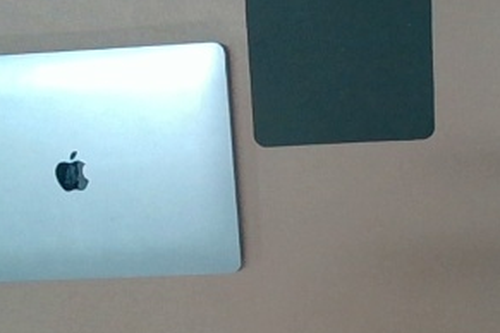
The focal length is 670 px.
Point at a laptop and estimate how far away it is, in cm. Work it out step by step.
Location: (76, 163)
Opposite edges: (61, 51), (75, 279)
Size in pixels = √((75 − 61)² + (279 − 51)²) = 228 px
True size ≈ 21.4 cm
Distance = focal length × true size / size in pixels = 670 × 21.4 / 228 = 62.9 cm
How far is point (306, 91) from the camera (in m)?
0.602
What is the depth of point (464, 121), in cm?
60.4
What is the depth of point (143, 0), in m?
0.592
